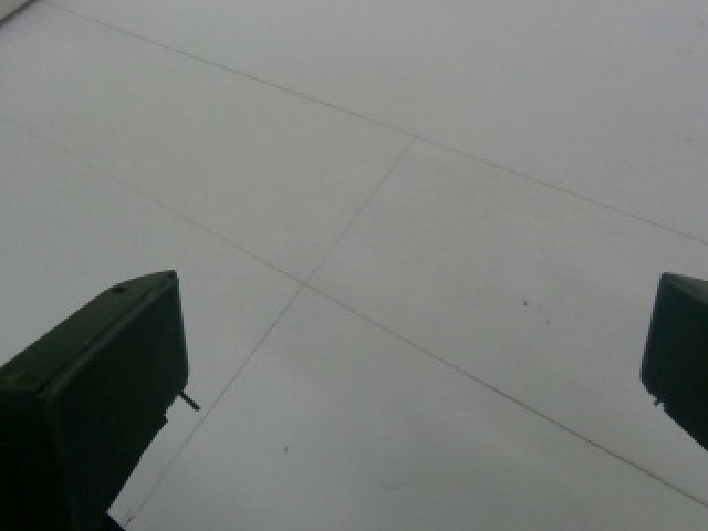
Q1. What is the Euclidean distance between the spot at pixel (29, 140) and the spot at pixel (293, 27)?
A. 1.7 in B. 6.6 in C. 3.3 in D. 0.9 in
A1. B

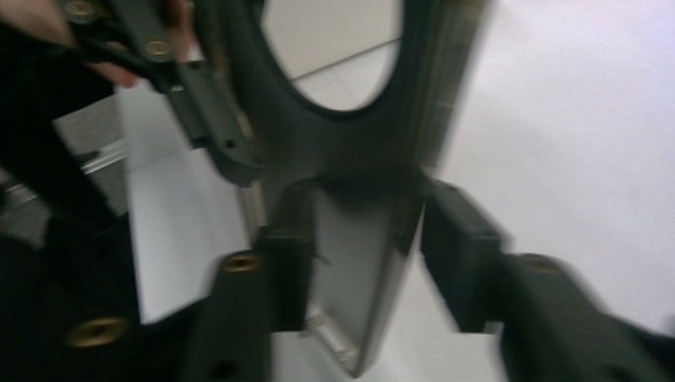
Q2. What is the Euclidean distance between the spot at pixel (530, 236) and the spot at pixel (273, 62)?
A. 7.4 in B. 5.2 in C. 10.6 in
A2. A

